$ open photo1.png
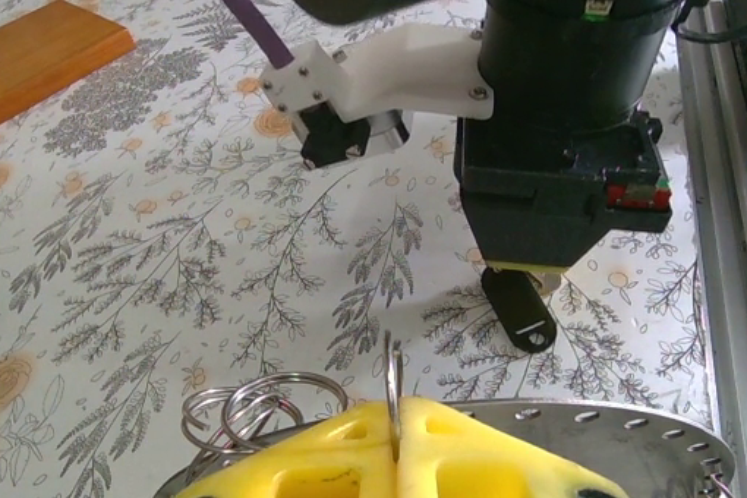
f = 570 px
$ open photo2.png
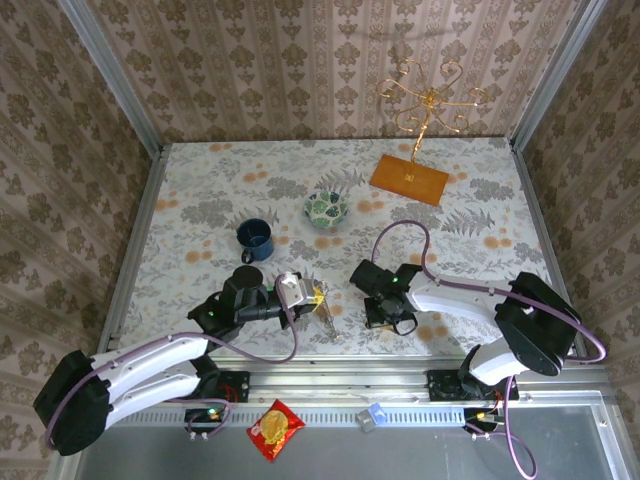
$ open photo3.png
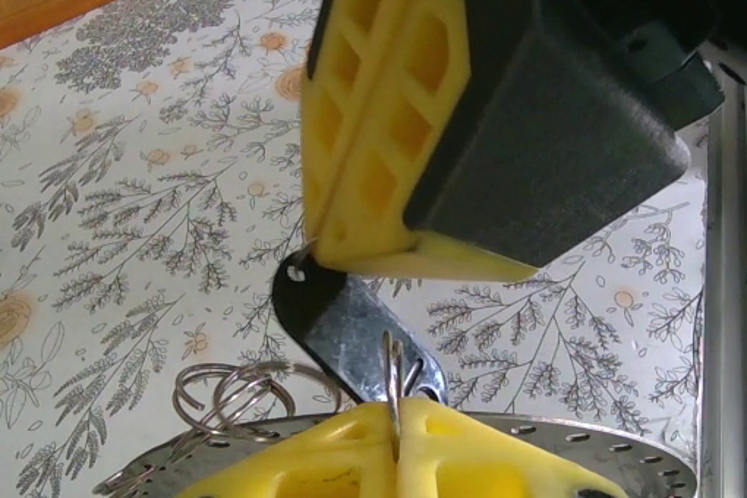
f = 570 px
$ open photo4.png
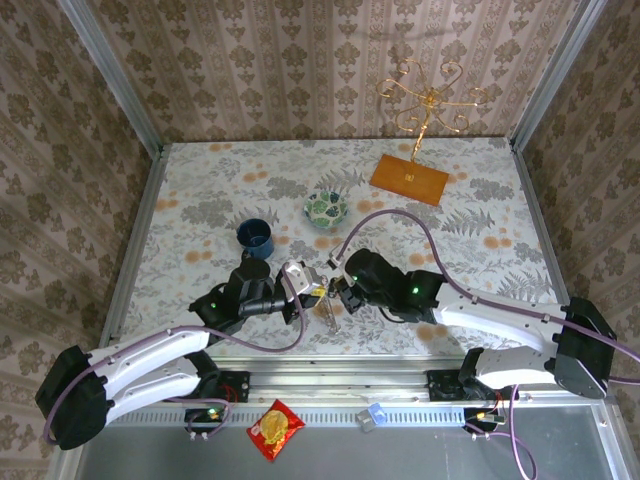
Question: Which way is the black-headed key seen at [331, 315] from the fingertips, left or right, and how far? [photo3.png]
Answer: Left 13 millimetres.

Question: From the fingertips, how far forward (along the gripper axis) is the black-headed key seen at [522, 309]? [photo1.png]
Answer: 145 millimetres.

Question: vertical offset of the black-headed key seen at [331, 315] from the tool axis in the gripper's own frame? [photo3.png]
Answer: Up 5 millimetres.

